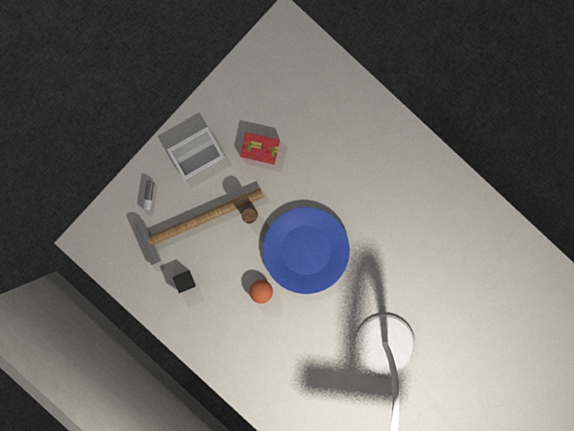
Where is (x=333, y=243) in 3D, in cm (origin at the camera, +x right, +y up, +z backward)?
(11.5, -6.9, -305.5)

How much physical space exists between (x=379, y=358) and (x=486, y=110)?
1042mm

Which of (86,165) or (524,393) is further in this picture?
(86,165)

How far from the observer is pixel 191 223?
9.964 feet

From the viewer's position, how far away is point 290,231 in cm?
305.8

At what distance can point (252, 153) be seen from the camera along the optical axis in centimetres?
302.8

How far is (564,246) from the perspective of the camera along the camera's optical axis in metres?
3.779

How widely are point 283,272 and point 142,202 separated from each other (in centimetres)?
38.6

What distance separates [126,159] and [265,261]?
2.935ft

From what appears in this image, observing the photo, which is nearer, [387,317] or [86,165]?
[387,317]

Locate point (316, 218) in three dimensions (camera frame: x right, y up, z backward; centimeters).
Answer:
(7.2, -0.8, -304.9)

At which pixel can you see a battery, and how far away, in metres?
(148, 195), 3.040 metres

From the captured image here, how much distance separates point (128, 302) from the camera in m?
3.070

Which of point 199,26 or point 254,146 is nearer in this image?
point 254,146

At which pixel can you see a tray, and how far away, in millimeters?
[196,153], 3054 millimeters

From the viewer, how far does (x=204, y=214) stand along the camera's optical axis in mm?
3038

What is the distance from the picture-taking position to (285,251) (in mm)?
3060

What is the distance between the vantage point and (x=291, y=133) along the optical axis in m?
3.054

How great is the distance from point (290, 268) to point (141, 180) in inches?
16.63
